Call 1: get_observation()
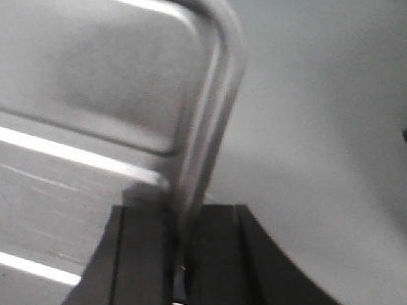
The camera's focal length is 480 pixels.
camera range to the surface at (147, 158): 0.12 m
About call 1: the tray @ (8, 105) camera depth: 0.12 m
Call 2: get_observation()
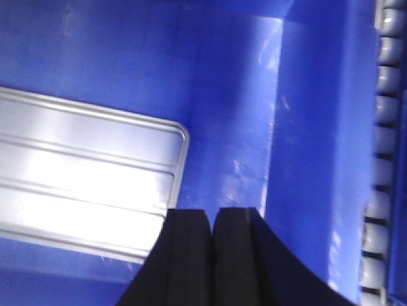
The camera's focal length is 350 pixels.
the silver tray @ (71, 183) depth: 0.36 m
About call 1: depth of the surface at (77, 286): 0.08 m
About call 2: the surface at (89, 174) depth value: 0.36 m
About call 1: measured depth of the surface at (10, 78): 0.11 m
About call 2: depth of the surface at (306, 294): 0.07 m
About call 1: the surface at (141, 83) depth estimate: 0.11 m
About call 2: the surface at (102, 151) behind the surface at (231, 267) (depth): 0.28 m
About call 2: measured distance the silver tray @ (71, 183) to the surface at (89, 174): 0.02 m
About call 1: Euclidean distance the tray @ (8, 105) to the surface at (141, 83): 0.04 m
